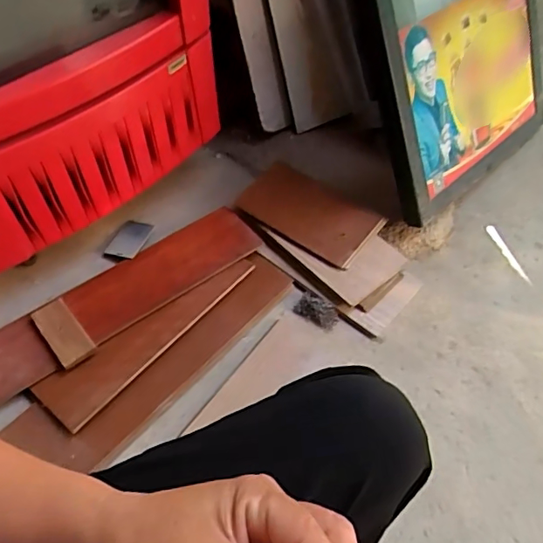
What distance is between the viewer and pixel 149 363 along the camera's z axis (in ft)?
3.060

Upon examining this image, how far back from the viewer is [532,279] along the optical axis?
1074mm

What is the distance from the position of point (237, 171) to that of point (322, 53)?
328 mm

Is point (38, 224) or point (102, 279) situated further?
point (102, 279)

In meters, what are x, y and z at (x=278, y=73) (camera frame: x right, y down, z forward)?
(0.015, -0.462, 1.223)

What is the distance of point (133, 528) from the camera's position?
243mm

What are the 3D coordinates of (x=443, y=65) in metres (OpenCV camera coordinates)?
(0.341, -0.409, 1.038)

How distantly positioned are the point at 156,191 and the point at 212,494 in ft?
3.415

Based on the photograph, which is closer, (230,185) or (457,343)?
(457,343)

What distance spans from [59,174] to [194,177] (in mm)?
398

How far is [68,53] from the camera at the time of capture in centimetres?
85.5

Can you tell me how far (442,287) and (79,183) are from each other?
725mm

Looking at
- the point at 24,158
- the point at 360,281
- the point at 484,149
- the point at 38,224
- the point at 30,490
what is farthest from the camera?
the point at 484,149

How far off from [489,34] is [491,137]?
0.706 ft

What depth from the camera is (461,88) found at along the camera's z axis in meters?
1.090

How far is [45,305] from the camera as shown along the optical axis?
0.995 meters

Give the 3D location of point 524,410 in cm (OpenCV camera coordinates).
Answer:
(43.9, 24.2, 91.0)

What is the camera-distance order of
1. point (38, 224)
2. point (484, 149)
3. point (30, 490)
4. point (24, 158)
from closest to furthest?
point (30, 490) → point (24, 158) → point (38, 224) → point (484, 149)

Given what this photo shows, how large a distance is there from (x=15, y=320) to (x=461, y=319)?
33.77 inches

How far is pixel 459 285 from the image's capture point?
1063 mm

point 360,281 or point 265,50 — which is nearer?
point 360,281

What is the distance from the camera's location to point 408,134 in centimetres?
98.5

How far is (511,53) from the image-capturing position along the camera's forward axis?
3.787 ft
